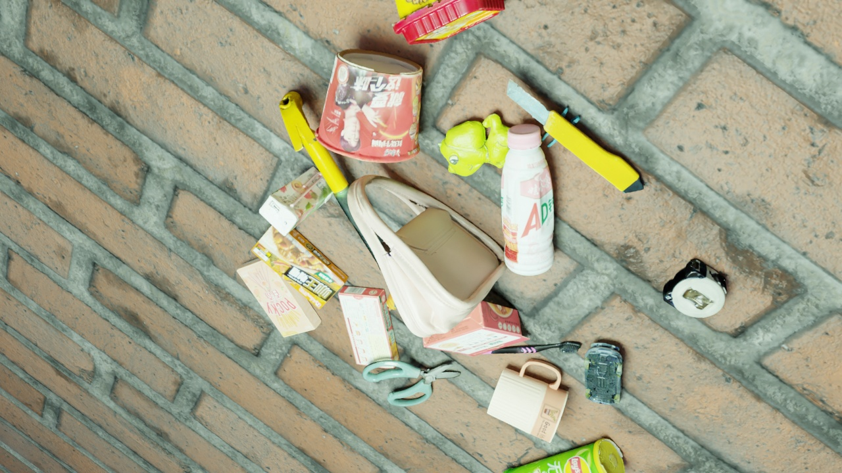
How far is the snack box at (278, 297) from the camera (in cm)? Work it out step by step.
Endpoints: (253, 260), (306, 332)
Physical span ≈ 16.1 cm
Span in pixels = √((306 - 253)² + (332 - 260)²) = 89 px
Focal length ≈ 600 px
Depth = focal length · physical span / span in pixels = 600 · 16.1 / 89 = 108.5 cm
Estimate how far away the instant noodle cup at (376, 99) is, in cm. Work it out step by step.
Endpoints: (369, 51), (370, 162)
Physical span ≈ 14.0 cm
Span in pixels = √((370 - 369)² + (162 - 51)²) = 111 px
Depth = focal length · physical span / span in pixels = 600 · 14.0 / 111 = 75.7 cm
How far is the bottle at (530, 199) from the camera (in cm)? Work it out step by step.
Endpoints: (527, 124), (527, 276)
Physical span ≈ 19.6 cm
Span in pixels = 276 - 124 = 152 px
Depth = focal length · physical span / span in pixels = 600 · 19.6 / 152 = 77.4 cm
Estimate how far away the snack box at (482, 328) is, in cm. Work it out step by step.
Endpoints: (424, 346), (519, 316)
Physical span ≈ 15.1 cm
Span in pixels = √((519 - 424)² + (346 - 316)²) = 100 px
Depth = focal length · physical span / span in pixels = 600 · 15.1 / 100 = 90.6 cm
